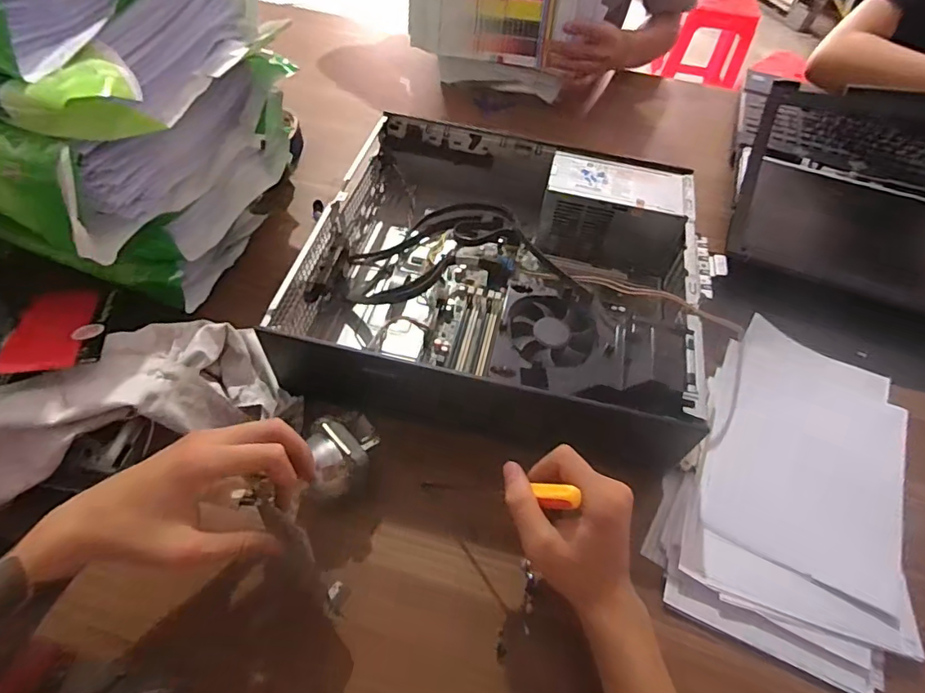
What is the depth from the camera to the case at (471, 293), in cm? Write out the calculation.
Edges: (309, 236), (740, 329)
Actual size across the view: about 46.4 cm
Size in the image = sqrt((740 - 309)^2 + (329 - 236)^2) = 441 px
Focal length: about 510 px
Depth = focal length * actual size / size in the image = 510 * 46.4 / 441 = 53.7 cm
